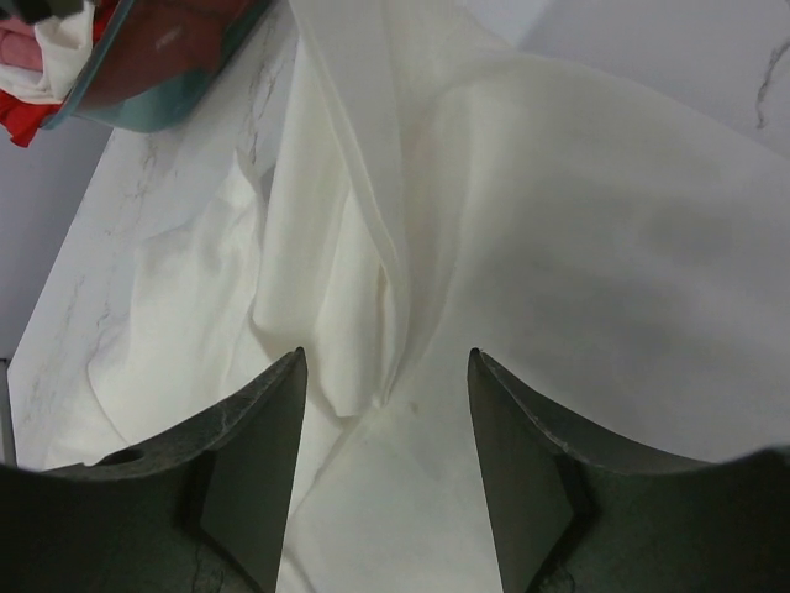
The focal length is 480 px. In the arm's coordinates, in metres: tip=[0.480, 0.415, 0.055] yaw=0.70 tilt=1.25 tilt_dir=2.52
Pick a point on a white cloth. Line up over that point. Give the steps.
White cloth: pixel (64, 40)
Spot straight below the gripper: (447, 377)
Error right in the picture ≈ -0.167 m
Error up in the picture ≈ 0.181 m
Picture right, in the arm's axes = (cos(yaw), sin(yaw)) = (cos(0.70), sin(0.70)) = (0.765, 0.644)
Picture up, in the arm's axes = (-sin(yaw), cos(yaw)) = (-0.644, 0.765)
Move = error right × picture right + error up × picture up = -0.167 × (0.765, 0.644) + 0.181 × (-0.644, 0.765) = (-0.244, 0.031) m
Goal = tip + move = (0.480, 0.415) + (-0.244, 0.031) = (0.236, 0.446) m
Distance to move = √((-0.244)² + 0.031²) = 0.246 m
Lined up already (within 0.02 m)? 0.246 ≥ 0.02, so no
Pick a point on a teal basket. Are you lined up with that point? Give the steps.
Teal basket: pixel (154, 110)
Spot straight below the gripper: (447, 377)
Error right in the picture ≈ -0.211 m
Error up in the picture ≈ 0.201 m
Picture right, in the arm's axes = (cos(yaw), sin(yaw)) = (cos(0.70), sin(0.70)) = (0.765, 0.644)
Picture up, in the arm's axes = (-sin(yaw), cos(yaw)) = (-0.644, 0.765)
Move = error right × picture right + error up × picture up = -0.211 × (0.765, 0.644) + 0.201 × (-0.644, 0.765) = (-0.291, 0.018) m
Goal = tip + move = (0.480, 0.415) + (-0.291, 0.018) = (0.189, 0.433) m
Distance to move = √((-0.291)² + 0.018²) = 0.292 m
Lined up (within 0.02 m)? 0.292 ≥ 0.02, so no
